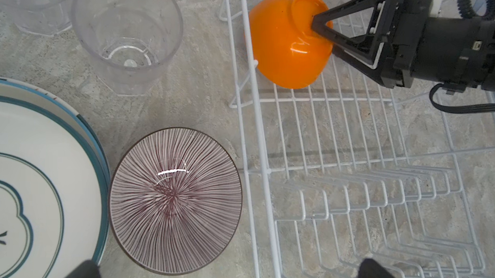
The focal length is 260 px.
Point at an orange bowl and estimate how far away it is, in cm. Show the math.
Pixel: (291, 52)
Edge pixels: (252, 44), (320, 36)
Size in pixels = √((320 − 252)² + (44 − 36)²) = 68 px
Physical size ≈ 7.3 cm
Distance from the camera = focal length × physical size / size in pixels = 260 × 7.3 / 68 = 27.9 cm
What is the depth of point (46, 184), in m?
0.215
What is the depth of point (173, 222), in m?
0.262
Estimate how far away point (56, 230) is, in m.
0.209
